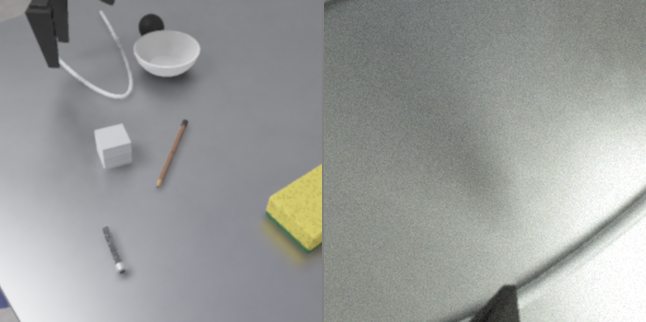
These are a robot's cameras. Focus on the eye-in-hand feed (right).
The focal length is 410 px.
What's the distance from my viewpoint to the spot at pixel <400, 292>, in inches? 6.3
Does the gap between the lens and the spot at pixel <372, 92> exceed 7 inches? no
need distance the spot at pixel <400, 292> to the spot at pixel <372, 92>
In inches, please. 2.7
